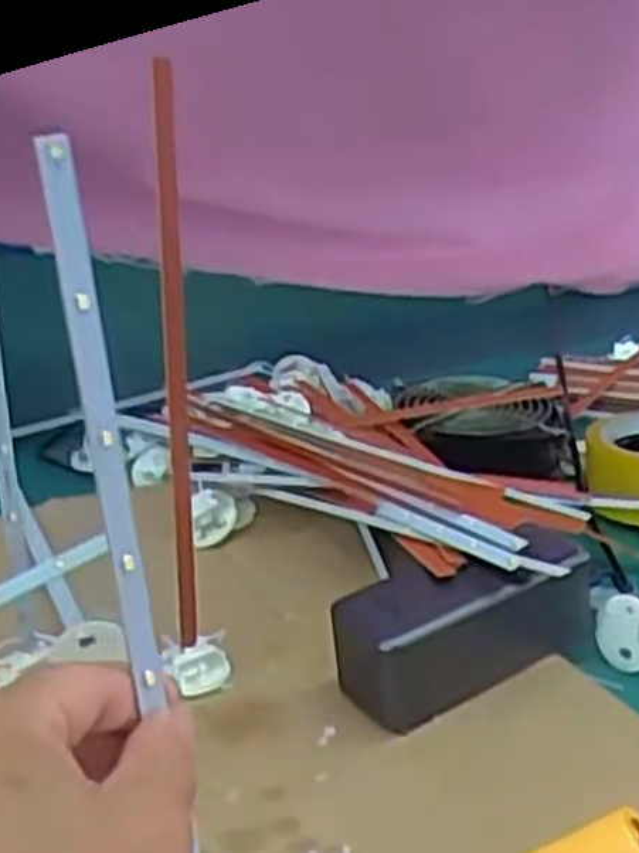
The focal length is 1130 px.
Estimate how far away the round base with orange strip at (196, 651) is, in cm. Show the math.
Endpoints: (168, 59), (180, 693)
Physical span ~ 28.4 cm
Apparent span = sqrt((180 - 168)**2 + (693 - 59)**2) = 634 px
Distance from the camera = focal length * physical span / apparent span = 1130 * 28.4 / 634 = 50.6 cm
